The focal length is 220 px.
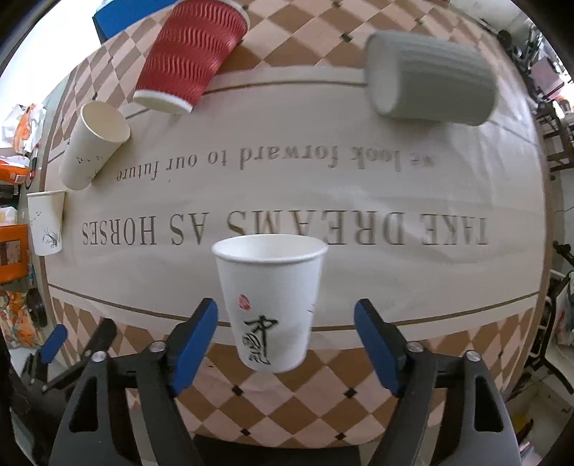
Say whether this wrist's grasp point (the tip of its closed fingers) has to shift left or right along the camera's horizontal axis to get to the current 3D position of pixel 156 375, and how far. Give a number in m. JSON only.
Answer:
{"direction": "left", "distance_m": 0.045}

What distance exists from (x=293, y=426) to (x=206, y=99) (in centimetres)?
37.3

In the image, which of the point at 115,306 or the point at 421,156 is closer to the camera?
the point at 421,156

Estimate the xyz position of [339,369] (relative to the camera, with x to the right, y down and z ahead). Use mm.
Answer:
(53, 124, 188)

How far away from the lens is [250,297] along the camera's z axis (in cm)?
12.1

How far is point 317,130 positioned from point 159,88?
13.9 cm

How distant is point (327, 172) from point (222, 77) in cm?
14.8

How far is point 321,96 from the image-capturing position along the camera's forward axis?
168mm

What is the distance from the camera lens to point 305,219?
0.179 m

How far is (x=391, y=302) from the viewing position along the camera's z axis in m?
0.179

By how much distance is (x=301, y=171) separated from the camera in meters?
0.176

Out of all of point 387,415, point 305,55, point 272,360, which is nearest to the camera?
point 272,360

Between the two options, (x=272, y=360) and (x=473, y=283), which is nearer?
(x=272, y=360)

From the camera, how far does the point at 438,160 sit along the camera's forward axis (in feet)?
0.537

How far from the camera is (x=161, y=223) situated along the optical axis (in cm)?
19.0

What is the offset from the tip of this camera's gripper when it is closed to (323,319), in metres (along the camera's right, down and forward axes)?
(0.032, 0.030, 0.056)

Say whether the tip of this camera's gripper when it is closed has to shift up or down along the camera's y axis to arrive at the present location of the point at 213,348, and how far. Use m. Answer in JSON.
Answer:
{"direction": "down", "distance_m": 0.069}

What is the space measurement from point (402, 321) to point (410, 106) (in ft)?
0.607

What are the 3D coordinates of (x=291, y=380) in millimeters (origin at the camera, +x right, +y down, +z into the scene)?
(7, 138, 193)

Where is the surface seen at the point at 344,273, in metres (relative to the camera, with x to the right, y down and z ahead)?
(0.050, 0.025, 0.180)

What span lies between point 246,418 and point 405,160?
12.89 inches

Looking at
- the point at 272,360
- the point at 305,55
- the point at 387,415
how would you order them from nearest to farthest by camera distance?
the point at 272,360
the point at 305,55
the point at 387,415

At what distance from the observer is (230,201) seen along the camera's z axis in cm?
18.3

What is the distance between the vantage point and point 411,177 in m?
0.168

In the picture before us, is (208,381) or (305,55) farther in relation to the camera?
(208,381)

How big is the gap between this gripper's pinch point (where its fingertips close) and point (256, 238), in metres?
0.067

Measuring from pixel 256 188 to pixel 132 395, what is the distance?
0.356m
